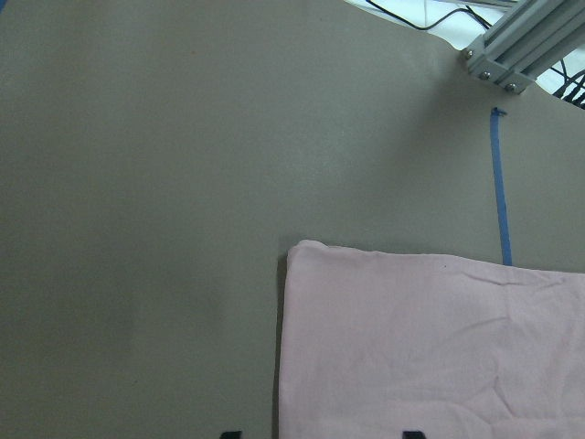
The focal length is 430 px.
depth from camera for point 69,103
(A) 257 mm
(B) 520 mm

A

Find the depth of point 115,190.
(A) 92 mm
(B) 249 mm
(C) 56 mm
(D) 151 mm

B

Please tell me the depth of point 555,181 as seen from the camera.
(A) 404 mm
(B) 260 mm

A

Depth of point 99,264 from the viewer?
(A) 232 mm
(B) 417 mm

A

